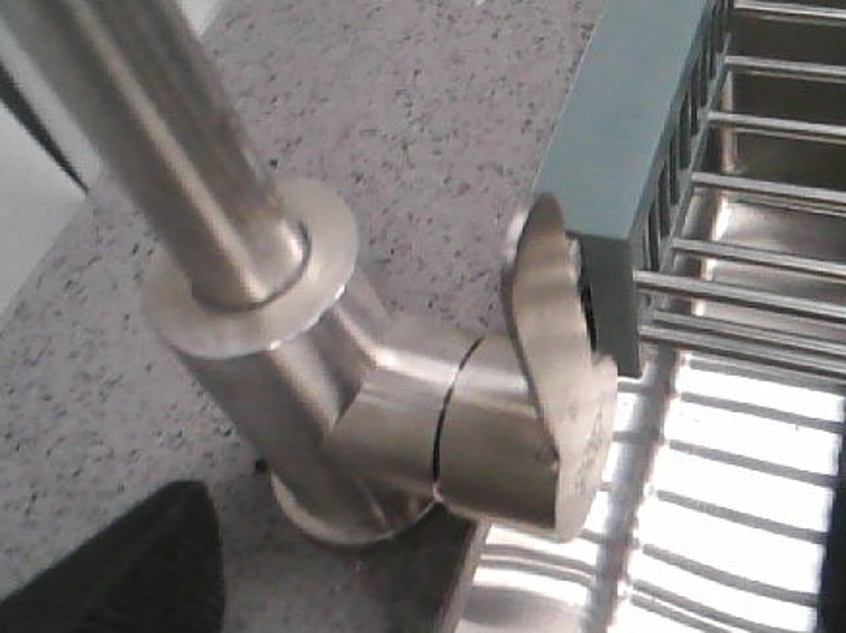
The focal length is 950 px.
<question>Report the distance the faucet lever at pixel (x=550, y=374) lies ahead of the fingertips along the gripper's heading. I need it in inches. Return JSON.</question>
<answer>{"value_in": 2.4}</answer>
